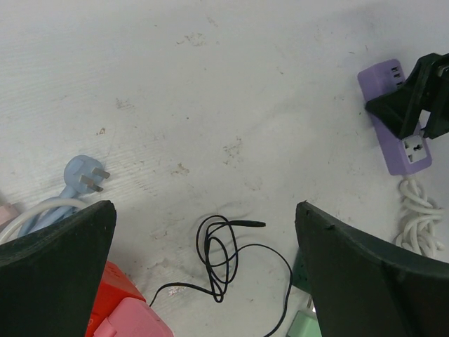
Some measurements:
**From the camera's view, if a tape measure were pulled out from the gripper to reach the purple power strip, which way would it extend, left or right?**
right

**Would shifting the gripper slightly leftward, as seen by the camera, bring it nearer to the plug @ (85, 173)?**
yes

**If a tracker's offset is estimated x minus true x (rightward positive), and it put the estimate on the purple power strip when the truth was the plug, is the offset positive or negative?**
positive

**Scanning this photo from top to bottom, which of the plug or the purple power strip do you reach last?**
the plug

